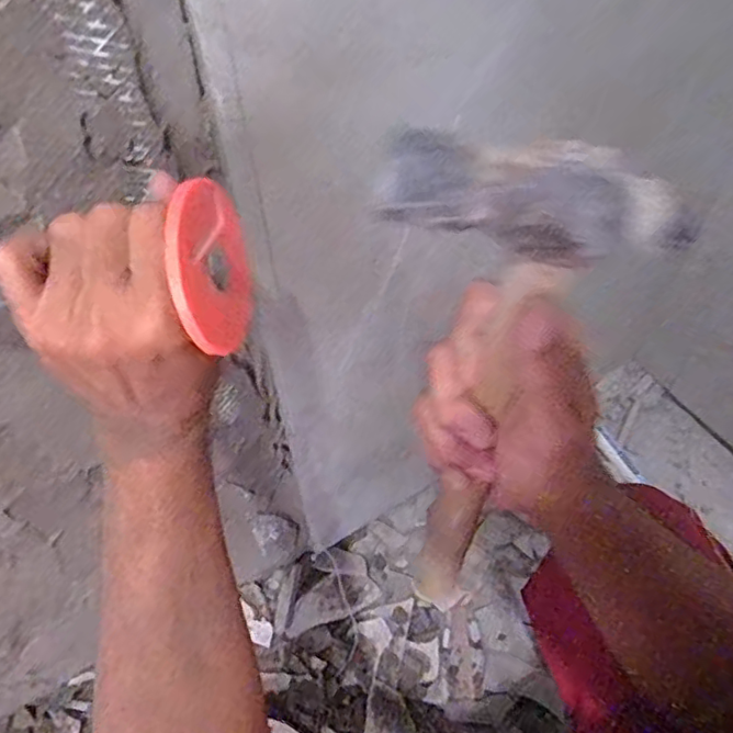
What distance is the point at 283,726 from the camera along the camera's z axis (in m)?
0.74

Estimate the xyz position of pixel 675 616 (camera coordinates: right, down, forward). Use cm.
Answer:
(28.5, 23.0, 59.1)

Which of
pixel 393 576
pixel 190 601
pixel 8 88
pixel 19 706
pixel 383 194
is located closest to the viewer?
pixel 383 194

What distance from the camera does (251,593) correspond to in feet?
2.71

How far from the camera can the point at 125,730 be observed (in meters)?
0.29

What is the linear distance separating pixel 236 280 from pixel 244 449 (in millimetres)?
320

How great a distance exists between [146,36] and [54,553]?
43.3cm

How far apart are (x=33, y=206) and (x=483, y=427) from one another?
254mm

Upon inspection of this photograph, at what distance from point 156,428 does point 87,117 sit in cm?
15.6

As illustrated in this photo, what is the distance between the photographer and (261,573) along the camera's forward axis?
0.85m

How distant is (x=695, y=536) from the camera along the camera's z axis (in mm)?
586

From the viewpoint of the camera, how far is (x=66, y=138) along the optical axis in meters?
0.32

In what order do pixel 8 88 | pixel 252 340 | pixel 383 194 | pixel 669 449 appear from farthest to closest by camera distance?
pixel 669 449
pixel 252 340
pixel 8 88
pixel 383 194

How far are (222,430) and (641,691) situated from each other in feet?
1.48

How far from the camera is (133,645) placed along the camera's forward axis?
11.83 inches

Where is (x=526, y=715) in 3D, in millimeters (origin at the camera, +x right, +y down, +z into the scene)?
(192, 420, 769)

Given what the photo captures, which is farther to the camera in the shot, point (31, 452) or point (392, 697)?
point (392, 697)

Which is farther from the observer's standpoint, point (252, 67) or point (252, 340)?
point (252, 340)

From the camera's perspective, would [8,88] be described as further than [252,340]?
No

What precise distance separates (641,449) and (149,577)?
85.6 centimetres

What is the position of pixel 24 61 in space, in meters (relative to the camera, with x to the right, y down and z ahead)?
(-0.151, -0.134, 0.283)

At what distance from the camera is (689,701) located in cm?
57.1

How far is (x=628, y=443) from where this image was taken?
988 mm
